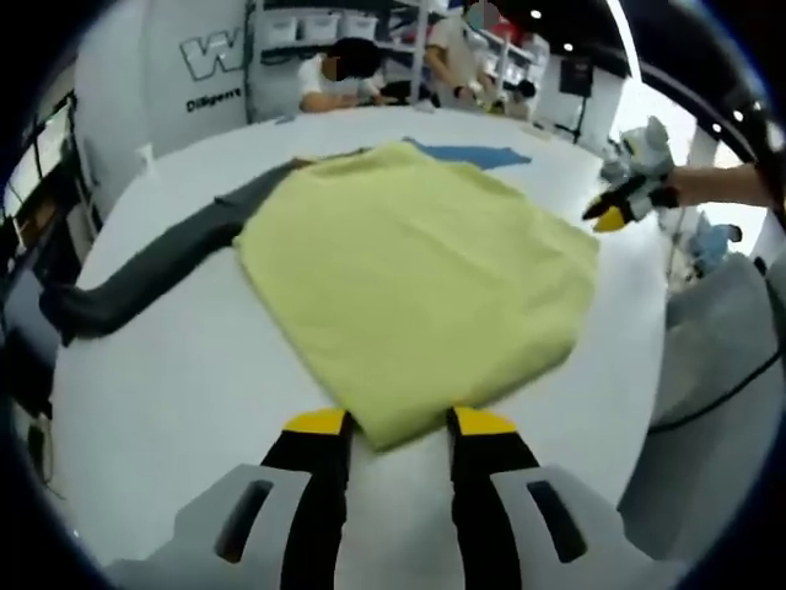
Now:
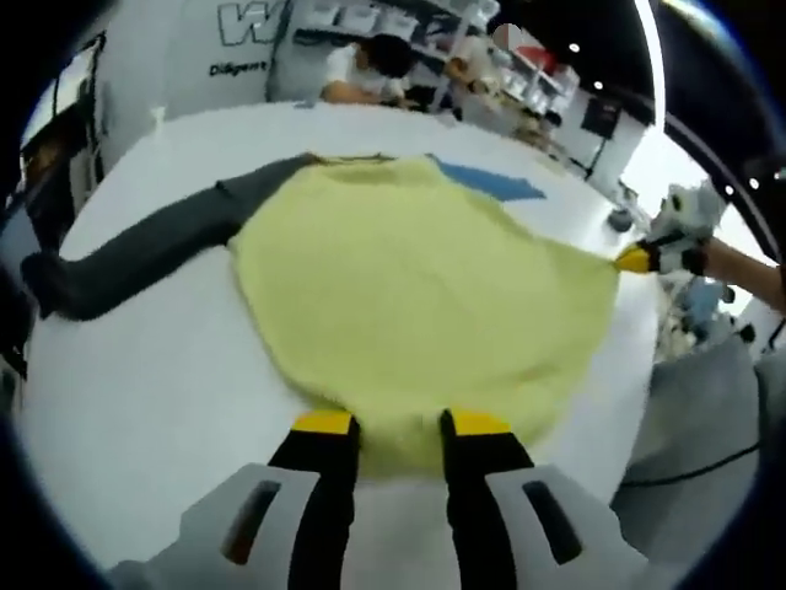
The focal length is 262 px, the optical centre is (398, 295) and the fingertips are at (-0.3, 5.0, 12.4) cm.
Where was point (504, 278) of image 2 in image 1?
[495, 232]
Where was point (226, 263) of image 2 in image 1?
[233, 260]
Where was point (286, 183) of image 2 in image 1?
[280, 185]
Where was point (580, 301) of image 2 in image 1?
[579, 252]
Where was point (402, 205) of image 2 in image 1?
[389, 186]
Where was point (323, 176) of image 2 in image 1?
[313, 174]
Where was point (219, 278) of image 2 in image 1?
[228, 273]
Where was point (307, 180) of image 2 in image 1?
[299, 179]
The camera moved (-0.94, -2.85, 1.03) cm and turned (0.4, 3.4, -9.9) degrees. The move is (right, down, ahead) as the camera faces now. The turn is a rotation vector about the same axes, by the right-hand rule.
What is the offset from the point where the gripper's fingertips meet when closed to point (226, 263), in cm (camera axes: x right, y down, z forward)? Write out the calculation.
In image 1: (233, 260)
Lens distortion: too large to triangulate
Estimated depth: about 17.5 cm
Right of the camera: about -13.7 cm
Down from the camera: about -2.5 cm
Offset = (right, down, depth) - fingertips = (-13.7, -2.5, 17.5) - (-0.3, 5.0, 12.4) = (-13.4, -7.5, 5.1) cm
Would the fingertips close on that exact spot? no
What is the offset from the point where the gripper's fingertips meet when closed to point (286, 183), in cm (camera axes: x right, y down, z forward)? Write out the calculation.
In image 1: (280, 185)
Lens distortion: too large to triangulate
Estimated depth: about 26.0 cm
Right of the camera: about -12.7 cm
Down from the camera: about -12.7 cm
Offset = (right, down, depth) - fingertips = (-12.7, -12.7, 26.0) - (-0.3, 5.0, 12.4) = (-12.4, -17.7, 13.6) cm
Would the fingertips close on that exact spot? no
